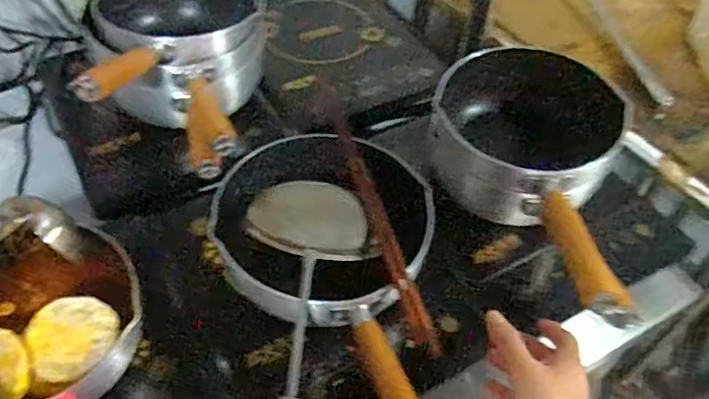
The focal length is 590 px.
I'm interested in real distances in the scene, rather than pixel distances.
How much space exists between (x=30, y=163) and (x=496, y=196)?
640mm

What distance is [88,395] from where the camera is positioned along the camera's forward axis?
1.637ft

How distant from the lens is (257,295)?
1.879 feet

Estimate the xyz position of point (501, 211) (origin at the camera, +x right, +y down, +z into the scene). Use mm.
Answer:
(166, 16, 693)

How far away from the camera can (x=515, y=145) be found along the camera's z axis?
0.718 meters

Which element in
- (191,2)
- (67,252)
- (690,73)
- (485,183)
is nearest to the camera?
(67,252)

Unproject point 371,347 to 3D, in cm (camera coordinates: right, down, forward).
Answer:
(1.4, 12.6, 49.7)

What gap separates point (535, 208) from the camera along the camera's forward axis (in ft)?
2.073

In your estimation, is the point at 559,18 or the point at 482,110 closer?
the point at 482,110

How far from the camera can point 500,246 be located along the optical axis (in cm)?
69.9

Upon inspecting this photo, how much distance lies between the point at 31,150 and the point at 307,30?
446 millimetres

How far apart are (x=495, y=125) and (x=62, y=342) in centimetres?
52.3

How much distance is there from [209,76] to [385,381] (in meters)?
0.418

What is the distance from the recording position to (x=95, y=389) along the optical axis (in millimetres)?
502

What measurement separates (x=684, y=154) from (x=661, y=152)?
0.028 m

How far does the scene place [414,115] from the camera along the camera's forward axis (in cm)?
84.6

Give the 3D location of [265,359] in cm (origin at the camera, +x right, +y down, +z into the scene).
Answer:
(-9.1, 16.3, 58.7)

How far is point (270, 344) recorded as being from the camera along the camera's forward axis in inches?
23.31

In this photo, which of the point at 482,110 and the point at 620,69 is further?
the point at 620,69

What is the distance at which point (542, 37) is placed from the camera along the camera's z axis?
0.914 meters

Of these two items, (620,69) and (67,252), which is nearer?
(67,252)

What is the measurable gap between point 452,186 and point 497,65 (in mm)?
145

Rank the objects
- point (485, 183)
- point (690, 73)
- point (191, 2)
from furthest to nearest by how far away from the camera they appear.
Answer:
point (690, 73) → point (191, 2) → point (485, 183)
